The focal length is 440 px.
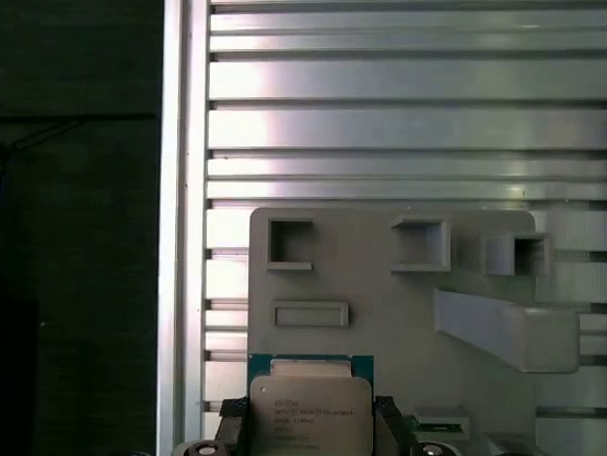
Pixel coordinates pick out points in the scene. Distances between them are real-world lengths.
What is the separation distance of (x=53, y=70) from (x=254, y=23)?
1.148 metres

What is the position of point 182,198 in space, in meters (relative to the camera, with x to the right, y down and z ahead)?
(-0.097, -0.023, 0.344)

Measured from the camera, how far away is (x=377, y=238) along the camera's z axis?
13.20 inches

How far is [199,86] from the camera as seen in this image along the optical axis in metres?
0.350

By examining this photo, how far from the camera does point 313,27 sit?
0.357 metres

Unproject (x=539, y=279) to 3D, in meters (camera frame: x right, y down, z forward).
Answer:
(0.182, 0.040, 0.340)

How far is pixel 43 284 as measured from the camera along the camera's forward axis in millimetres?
1162

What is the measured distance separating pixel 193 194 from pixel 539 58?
0.295m

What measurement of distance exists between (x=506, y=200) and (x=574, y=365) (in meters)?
0.180

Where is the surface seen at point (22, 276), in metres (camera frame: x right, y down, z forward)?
(-0.785, 0.134, 1.163)

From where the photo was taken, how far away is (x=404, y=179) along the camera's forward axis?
0.348 metres

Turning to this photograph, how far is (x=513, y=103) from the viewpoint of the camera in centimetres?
35.3

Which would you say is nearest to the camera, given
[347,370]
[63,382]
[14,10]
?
[347,370]

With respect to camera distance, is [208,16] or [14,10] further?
[14,10]

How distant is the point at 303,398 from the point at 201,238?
21.4 centimetres

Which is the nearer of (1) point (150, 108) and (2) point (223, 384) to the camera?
(2) point (223, 384)

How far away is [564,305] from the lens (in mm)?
338

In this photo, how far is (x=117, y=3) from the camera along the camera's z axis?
125.0 centimetres

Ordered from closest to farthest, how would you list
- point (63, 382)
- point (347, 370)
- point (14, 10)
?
point (347, 370), point (63, 382), point (14, 10)

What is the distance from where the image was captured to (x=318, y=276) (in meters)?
0.332

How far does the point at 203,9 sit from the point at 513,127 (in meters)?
0.265

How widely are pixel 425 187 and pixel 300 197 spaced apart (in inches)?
3.89

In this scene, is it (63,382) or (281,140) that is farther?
(63,382)
